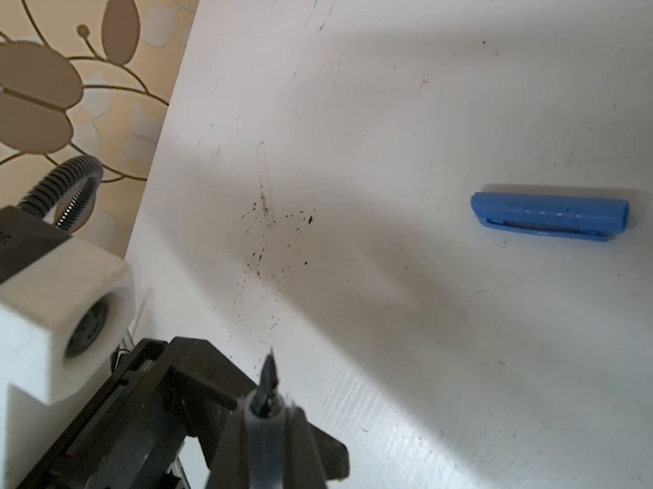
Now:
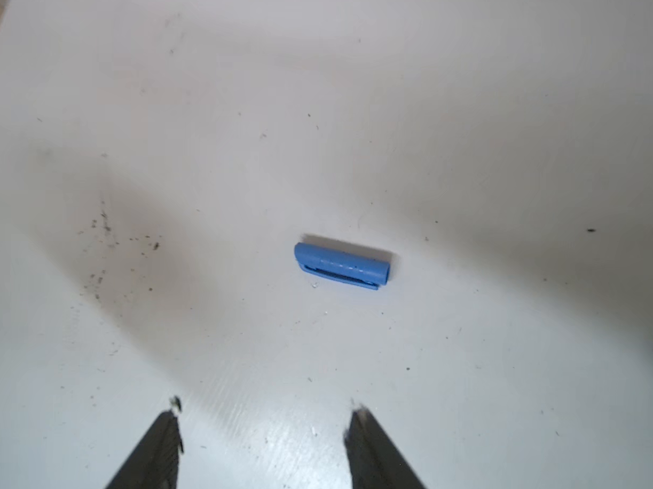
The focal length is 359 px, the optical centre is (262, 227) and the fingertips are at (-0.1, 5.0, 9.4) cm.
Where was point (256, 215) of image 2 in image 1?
[419, 171]
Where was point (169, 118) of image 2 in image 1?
[320, 93]
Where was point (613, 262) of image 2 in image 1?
out of view
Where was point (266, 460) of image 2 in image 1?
[443, 458]
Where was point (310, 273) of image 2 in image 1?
[496, 228]
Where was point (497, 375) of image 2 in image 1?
out of view
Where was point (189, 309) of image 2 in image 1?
[345, 281]
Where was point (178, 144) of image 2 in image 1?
[329, 115]
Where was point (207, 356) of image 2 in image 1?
[368, 330]
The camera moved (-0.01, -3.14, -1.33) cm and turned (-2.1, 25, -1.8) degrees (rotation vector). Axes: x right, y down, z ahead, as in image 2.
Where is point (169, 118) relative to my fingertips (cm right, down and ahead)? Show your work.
In image 1: (320, 93)
Lens distortion: small
With the camera's turn undone = (320, 93) rotated by (2.1, -25, 1.8) degrees = (165, 74)
Shift in y = 74 − 118 = -44 px
Pixels from centre = 74 − 227 = -153 px
Depth = (focal length × move down − pixels from centre × move ahead) ÷ shift = (359 × (-3.14) − (-153) × (-1.33)) ÷ (-44) = (-1127.26 − 203.49) ÷ (-44) = -1330.75 ÷ (-44) = 30.2 cm
Right of the camera ≈ -7.9 cm
Down from the camera ≈ -8.6 cm
From the fingertips = (right, down, depth) − fingertips = (-7.9, -8.6, 30.2) − (-0.1, 5.0, 9.4) = (-7.8, -13.6, 20.8) cm
Would closing now pinch that exact spot? no
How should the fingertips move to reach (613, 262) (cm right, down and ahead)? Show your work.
In image 1: out of view, so can't triangulate
Depth by eye ≈ 16.8 cm
Right of the camera = (x − centre x) × depth ÷ focal length = (613 − 262) × 16.8 ÷ 359 = 16.4 cm
Down from the camera = (y − centre y) × depth ÷ focal length = (262 − 227) × 16.8 ÷ 359 = 1.6 cm
From the fingertips = (right, down, depth) − fingertips = (16.4, 1.6, 16.8) − (-0.1, 5.0, 9.4) = (16.5, -3.4, 7.4) cm
Would closing now pinch that exact spot? no
